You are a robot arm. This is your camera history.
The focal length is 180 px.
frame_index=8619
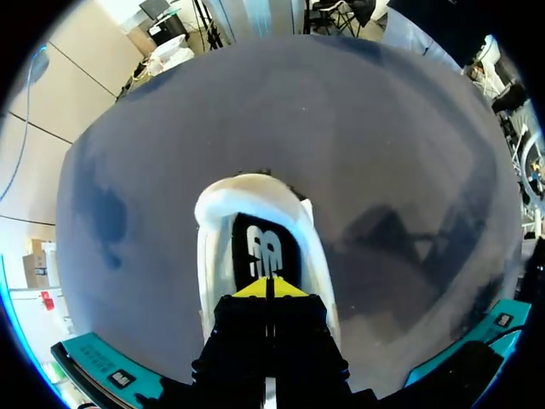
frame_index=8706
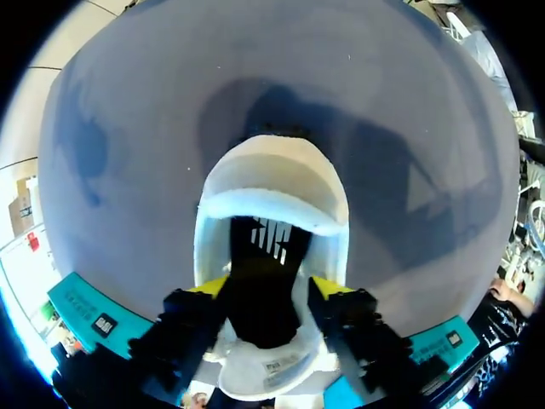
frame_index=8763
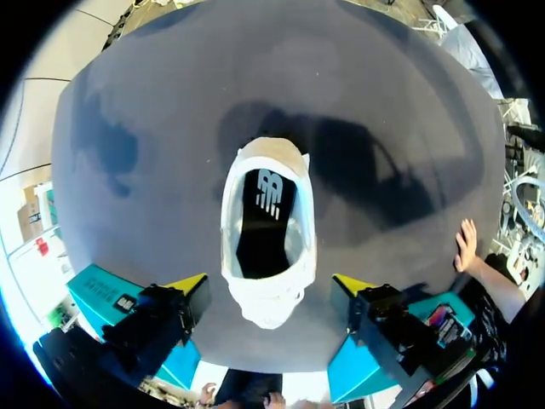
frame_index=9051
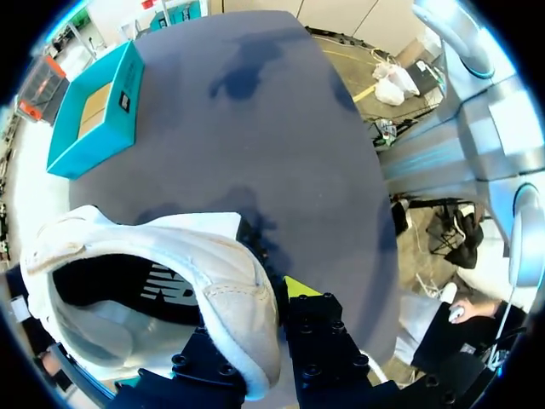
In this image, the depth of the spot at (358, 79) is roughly 1.40 metres.
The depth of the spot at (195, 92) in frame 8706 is 0.14 metres.
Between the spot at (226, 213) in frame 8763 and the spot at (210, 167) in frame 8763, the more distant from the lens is the spot at (210, 167) in frame 8763.
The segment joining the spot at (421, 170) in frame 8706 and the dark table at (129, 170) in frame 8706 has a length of 0.35 metres.
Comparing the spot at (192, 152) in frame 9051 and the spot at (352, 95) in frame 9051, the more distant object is the spot at (352, 95) in frame 9051.
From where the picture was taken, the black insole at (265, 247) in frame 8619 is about 0.14 metres away.
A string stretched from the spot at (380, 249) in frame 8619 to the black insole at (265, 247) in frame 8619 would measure 0.13 metres.
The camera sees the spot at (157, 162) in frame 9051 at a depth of 0.36 metres.
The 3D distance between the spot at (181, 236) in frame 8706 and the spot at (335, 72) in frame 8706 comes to 0.24 metres.
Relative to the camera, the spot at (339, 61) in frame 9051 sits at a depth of 1.38 metres.
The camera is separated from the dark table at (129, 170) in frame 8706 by 0.17 metres.
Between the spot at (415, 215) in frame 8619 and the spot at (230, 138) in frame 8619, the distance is 0.25 metres.
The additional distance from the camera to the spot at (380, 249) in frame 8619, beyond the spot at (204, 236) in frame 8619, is 0.07 metres.
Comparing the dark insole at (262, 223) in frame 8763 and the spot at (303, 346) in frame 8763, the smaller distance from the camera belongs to the dark insole at (262, 223) in frame 8763.
